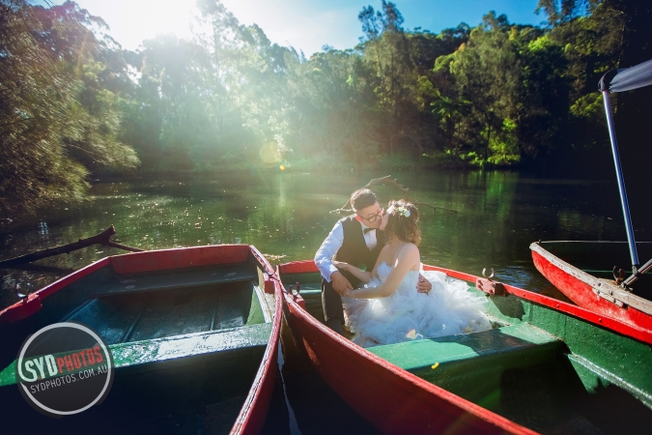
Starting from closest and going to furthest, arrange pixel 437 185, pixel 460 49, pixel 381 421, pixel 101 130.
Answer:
pixel 381 421 < pixel 101 130 < pixel 437 185 < pixel 460 49

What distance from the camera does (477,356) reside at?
2.79 meters

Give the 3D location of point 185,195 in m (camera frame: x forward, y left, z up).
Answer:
(21.64, 8.36, 1.30)

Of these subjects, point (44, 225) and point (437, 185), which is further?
point (437, 185)

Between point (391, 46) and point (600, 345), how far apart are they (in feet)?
125

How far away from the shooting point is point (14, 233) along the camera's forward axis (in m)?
11.9

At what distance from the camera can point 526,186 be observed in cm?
2408

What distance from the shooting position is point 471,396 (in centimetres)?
285

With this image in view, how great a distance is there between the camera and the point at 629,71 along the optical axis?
457 centimetres

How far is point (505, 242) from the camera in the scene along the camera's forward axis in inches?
429

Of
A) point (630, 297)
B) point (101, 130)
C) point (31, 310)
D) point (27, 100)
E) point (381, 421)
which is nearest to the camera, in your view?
point (381, 421)

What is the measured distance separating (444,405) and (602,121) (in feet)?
130

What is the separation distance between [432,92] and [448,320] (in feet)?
140

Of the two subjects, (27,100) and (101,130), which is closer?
(27,100)

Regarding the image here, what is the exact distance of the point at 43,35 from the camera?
9.62 m

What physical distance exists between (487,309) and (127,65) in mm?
47212

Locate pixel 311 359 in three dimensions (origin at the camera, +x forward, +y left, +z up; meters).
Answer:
(3.68, 0.15, -1.44)

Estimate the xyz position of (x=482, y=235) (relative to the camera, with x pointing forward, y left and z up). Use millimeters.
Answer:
(11672, -5038, -575)

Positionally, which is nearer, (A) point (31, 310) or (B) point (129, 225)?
(A) point (31, 310)

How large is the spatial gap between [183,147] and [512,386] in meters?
40.9

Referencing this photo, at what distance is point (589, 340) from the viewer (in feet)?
9.84

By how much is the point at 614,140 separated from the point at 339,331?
13.9ft

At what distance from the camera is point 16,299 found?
679 centimetres
